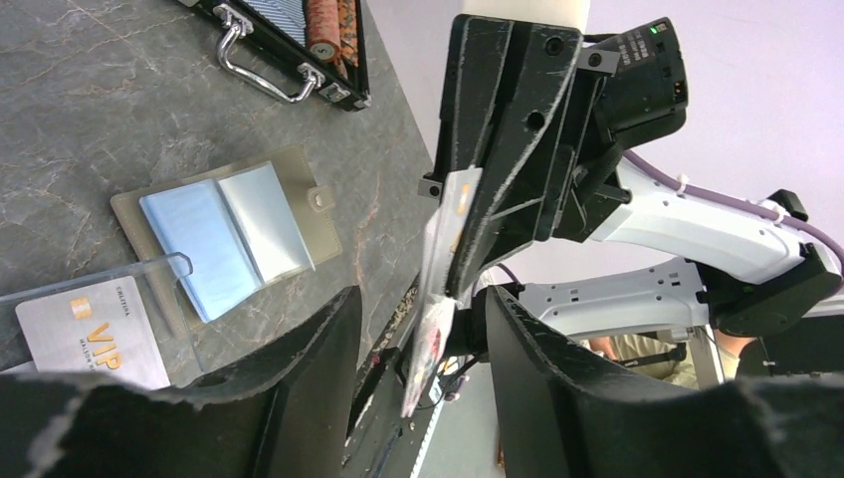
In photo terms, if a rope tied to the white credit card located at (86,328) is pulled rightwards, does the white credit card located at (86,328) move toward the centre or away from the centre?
toward the centre

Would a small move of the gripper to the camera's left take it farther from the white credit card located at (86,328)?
no

